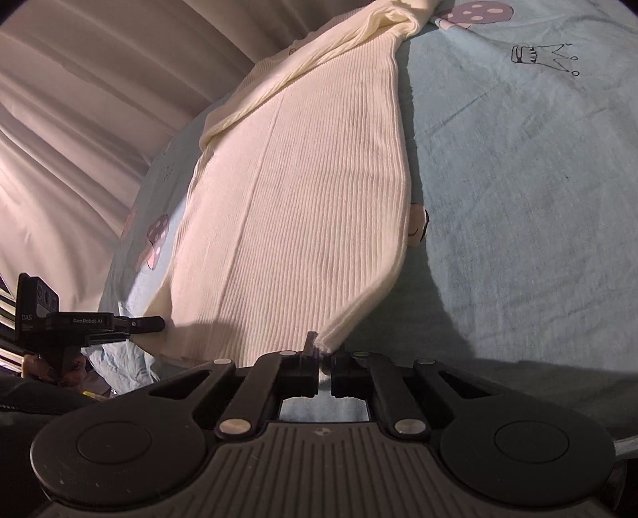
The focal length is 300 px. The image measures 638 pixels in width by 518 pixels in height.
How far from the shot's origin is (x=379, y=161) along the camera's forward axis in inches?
7.87

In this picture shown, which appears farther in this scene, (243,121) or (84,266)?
(84,266)

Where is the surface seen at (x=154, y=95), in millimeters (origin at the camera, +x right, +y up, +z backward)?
(-471, 493, -626)

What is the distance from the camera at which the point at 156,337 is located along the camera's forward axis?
30.7 cm

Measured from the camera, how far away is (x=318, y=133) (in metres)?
0.265

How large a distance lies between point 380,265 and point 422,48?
9.66 inches

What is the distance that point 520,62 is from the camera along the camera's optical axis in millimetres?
149

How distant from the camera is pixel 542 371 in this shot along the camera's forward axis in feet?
0.333

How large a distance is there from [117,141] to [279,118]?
812mm

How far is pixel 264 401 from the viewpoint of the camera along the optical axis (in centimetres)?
6.7

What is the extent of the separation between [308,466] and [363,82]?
1.009 feet

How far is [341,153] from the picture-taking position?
23.0 centimetres

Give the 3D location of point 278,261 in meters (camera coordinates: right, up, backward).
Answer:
(-0.034, 0.007, -0.230)

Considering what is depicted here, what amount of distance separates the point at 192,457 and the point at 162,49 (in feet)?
2.638

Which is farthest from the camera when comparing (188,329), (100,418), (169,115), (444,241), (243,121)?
(169,115)

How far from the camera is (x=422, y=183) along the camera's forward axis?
180mm

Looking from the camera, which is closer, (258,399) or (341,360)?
(258,399)

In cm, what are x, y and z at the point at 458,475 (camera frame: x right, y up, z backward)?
(2.5, -3.7, -4.0)

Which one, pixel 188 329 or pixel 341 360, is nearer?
pixel 341 360

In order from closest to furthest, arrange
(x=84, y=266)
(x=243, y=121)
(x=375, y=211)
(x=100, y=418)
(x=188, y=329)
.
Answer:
(x=100, y=418) < (x=375, y=211) < (x=188, y=329) < (x=243, y=121) < (x=84, y=266)

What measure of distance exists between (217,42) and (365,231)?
65.3 cm

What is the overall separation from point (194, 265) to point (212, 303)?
0.262 feet

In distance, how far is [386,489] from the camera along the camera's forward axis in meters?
0.040
